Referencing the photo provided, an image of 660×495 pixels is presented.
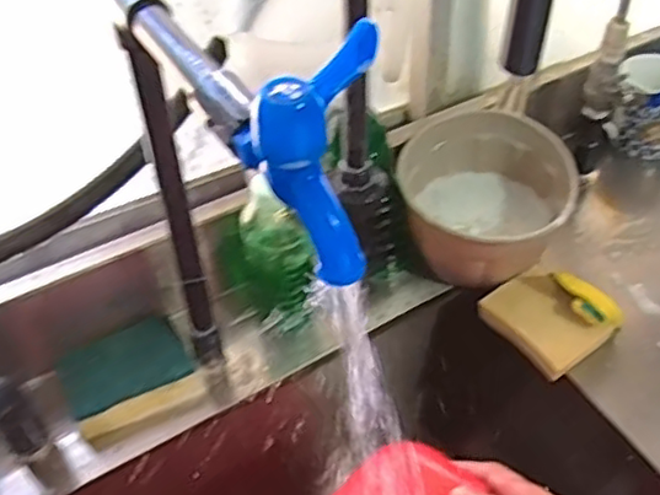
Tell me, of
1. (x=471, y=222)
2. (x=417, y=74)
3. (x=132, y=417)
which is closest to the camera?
(x=132, y=417)

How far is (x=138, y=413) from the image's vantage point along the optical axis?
2.146 ft

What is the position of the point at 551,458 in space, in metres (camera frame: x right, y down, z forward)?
(0.290, 0.275, 0.943)

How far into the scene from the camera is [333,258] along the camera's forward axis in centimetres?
31.2

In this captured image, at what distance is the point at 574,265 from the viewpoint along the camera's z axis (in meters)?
0.765

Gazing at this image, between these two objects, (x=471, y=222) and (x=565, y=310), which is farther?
(x=471, y=222)

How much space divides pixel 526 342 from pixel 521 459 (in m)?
0.365

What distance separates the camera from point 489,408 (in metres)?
0.968

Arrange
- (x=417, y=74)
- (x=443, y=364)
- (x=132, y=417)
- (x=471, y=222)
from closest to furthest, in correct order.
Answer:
(x=132, y=417) < (x=471, y=222) < (x=417, y=74) < (x=443, y=364)

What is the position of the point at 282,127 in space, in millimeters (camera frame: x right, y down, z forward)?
(-18, -48, 291)

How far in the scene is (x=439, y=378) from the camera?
98.5 cm

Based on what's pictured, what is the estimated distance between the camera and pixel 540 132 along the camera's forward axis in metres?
0.728

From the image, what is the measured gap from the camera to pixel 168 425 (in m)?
0.684

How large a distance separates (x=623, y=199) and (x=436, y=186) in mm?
273

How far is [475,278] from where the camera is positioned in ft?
2.322

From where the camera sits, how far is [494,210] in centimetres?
75.4

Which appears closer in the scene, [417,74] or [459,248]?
[459,248]

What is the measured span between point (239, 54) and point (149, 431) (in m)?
0.335

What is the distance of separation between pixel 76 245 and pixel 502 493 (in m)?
0.482

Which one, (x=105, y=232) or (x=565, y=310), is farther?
(x=105, y=232)

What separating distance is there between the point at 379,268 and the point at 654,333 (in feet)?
0.908

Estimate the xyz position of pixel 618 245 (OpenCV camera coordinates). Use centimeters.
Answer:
(31.8, -0.2, 76.9)

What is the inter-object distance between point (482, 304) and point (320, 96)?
43.3 centimetres
